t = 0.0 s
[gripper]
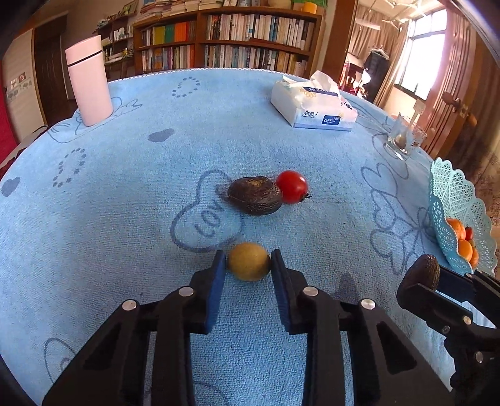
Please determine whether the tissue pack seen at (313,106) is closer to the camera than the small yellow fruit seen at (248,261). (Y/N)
N.
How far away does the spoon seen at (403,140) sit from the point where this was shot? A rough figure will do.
The camera is 251 millimetres from the spoon seen at (403,140).
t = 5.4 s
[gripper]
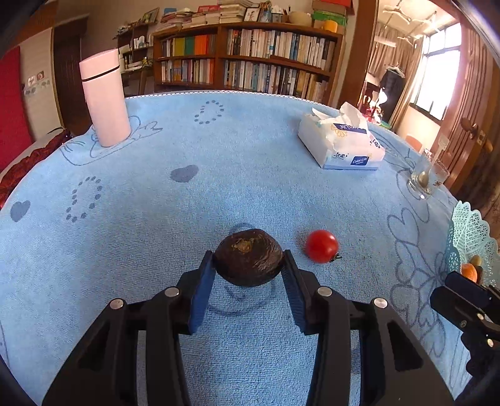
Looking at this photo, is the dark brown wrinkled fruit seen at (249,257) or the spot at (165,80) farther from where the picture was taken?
It would be the spot at (165,80).
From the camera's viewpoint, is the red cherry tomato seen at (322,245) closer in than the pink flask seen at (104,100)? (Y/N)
Y.
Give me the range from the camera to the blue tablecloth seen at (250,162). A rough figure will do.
Looks like 233 millimetres.
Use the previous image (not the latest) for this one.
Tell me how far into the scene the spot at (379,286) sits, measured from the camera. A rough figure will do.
Around 125 millimetres.
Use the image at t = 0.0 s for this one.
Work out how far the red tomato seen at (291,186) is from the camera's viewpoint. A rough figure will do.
155 millimetres or so.
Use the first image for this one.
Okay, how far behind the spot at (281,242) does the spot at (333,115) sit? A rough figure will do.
That's about 103 millimetres.
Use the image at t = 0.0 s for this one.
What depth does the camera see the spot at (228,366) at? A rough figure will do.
Its depth is about 85 millimetres.
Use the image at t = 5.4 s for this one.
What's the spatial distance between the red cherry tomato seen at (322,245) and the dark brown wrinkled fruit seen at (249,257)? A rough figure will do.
Close to 69 millimetres.
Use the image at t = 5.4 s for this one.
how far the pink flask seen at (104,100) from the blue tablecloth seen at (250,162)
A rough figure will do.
They're about 239 millimetres apart.
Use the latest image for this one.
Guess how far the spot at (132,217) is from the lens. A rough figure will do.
The depth is 158 millimetres.
